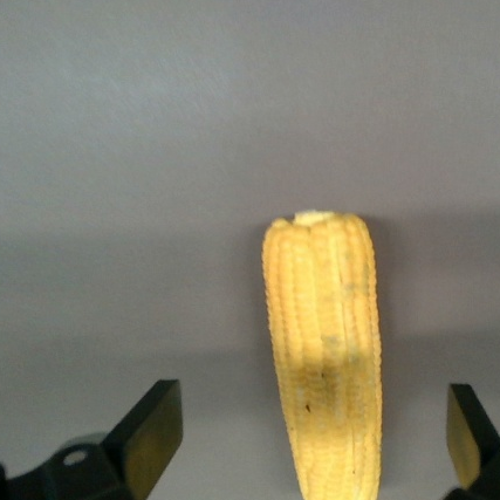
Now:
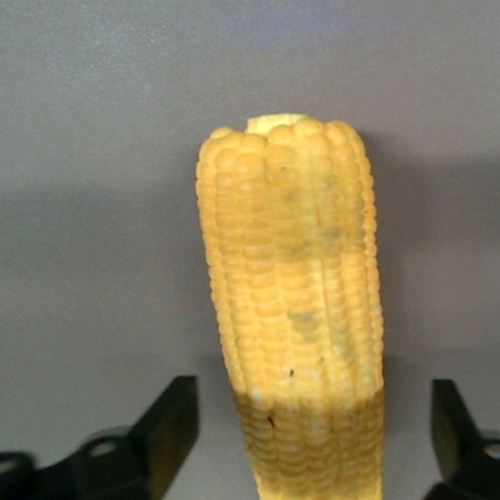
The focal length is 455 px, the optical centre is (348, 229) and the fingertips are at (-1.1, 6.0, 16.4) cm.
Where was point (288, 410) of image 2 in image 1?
[320, 400]
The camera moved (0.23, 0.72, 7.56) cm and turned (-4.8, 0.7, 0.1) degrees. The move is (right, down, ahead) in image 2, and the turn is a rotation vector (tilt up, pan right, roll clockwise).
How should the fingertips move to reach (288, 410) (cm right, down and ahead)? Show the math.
Same point in image 1: (320, 400)
Lens distortion: small
With the camera's turn undone = (320, 400) rotated by (4.8, -0.7, -0.1) degrees = (316, 358)
Parallax in y = 358 - 410 = -52 px
Pixels from centre = 358 - 229 = 129 px
Depth = (focal length * move down - pixels from centre * move ahead) / parallax = (455 * 0.72 - 129 * 7.56) / (-52) = (327.6 - 975.24) / (-52) = -647.64 / (-52) = 12.5 cm
Right of the camera = (x - centre x) * depth / focal length = (288 - 348) * 12.5 / 455 = -1.6 cm
Down from the camera = (y - centre y) * depth / focal length = (410 - 229) * 12.5 / 455 = 5.0 cm
From the fingertips = (right, down, depth) - fingertips = (-1.6, 5.0, 12.5) - (-1.1, 6.0, 16.4) = (-0.5, -1.0, -3.9) cm
Would the fingertips close on that exact spot? maybe
